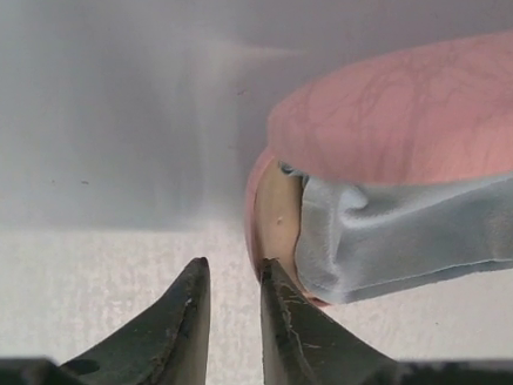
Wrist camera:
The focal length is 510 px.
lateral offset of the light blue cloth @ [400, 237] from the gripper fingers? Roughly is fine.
right 54 millimeters

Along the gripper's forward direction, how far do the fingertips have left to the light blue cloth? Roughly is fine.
17 millimeters

